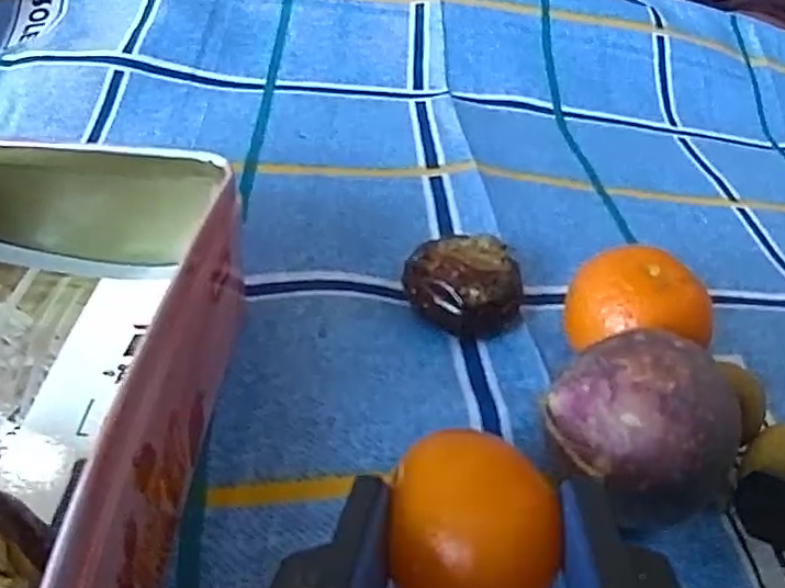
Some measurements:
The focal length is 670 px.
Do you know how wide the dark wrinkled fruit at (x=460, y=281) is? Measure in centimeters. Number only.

4

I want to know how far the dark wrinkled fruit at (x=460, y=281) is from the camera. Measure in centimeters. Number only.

20

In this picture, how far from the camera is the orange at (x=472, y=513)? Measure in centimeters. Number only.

11

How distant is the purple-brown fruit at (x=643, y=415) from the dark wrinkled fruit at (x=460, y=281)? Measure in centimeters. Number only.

8

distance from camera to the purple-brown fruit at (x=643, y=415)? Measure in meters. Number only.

0.14

